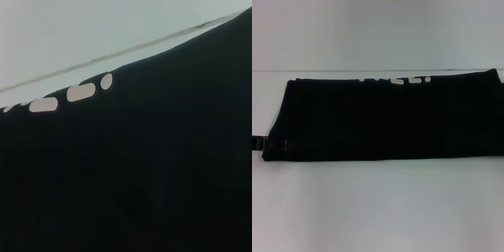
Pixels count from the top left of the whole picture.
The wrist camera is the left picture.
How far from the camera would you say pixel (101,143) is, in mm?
338 mm
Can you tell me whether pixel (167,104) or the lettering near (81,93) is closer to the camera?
Pixel (167,104)
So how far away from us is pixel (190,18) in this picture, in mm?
386 mm
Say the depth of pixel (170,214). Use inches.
10.8 in
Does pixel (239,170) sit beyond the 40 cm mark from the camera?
No
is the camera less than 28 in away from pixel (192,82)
Yes
